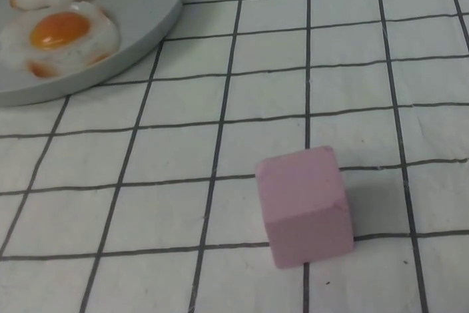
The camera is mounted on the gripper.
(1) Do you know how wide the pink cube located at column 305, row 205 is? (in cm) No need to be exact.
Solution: roughly 3 centimeters
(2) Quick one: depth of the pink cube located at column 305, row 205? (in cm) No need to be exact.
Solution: roughly 24 centimeters
